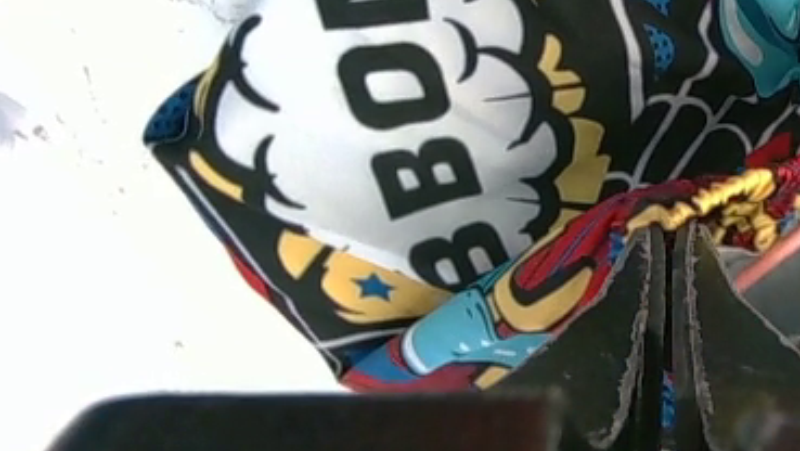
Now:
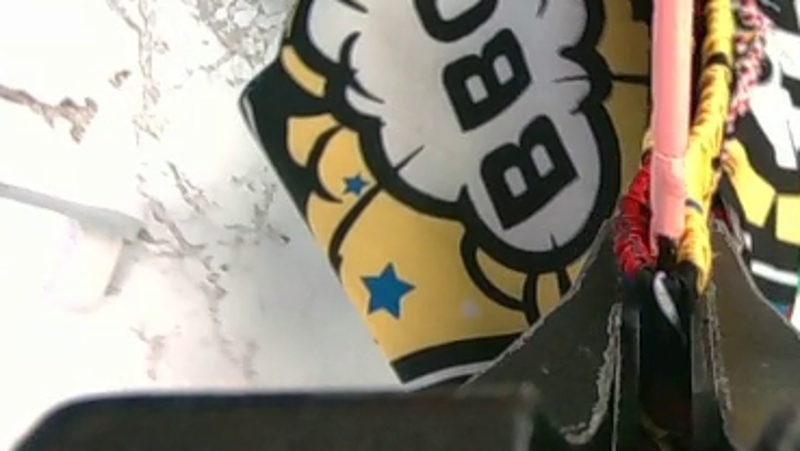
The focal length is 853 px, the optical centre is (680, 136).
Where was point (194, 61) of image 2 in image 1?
out of view
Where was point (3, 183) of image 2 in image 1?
out of view
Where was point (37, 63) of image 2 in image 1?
out of view
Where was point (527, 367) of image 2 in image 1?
on the gripper
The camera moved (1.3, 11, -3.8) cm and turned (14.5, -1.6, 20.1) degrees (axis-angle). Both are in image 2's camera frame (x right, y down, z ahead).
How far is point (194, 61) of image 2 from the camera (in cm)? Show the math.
In image 1: out of view, so can't triangulate
Depth ≈ 33.3 cm
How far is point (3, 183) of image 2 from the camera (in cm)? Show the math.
In image 1: out of view, so can't triangulate
Depth ≈ 31.4 cm
